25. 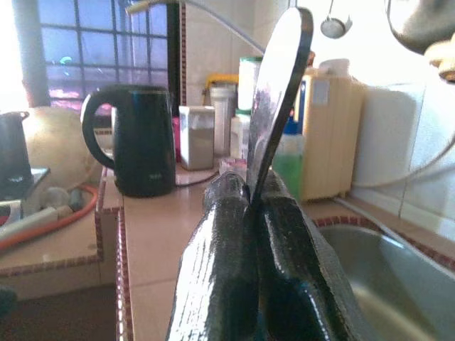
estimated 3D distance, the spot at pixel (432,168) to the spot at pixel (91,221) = 81.5 centimeters.
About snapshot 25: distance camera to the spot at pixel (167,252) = 45.5 centimeters.
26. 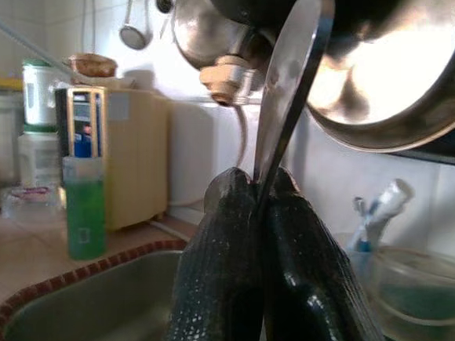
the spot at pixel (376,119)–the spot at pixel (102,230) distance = 45.9 centimeters.
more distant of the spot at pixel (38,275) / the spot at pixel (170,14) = The spot at pixel (170,14).
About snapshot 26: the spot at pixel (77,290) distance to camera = 48.7 centimeters.
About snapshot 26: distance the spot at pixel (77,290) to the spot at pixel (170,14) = 57.4 centimeters.
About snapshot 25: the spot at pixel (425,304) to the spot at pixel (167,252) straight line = 43.3 centimeters.
